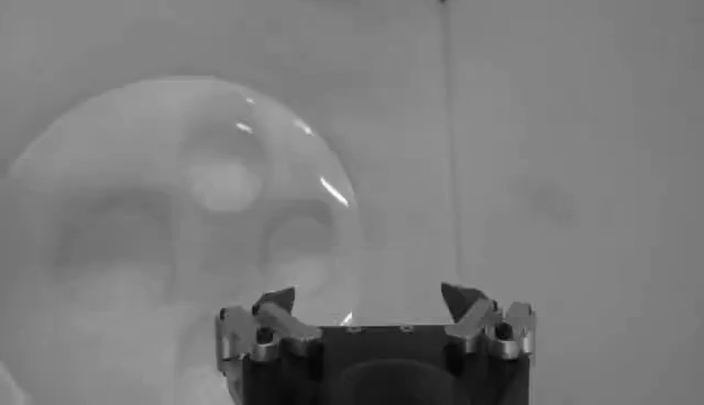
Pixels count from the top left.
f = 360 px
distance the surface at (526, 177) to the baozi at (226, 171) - 0.370 m
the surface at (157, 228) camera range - 0.306 m
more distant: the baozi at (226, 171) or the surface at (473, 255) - The surface at (473, 255)
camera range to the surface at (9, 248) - 0.244 m
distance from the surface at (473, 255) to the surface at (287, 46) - 0.374 m
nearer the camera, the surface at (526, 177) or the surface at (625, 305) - The surface at (625, 305)
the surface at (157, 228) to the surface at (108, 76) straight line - 0.135 m
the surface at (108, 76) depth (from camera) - 0.300 m
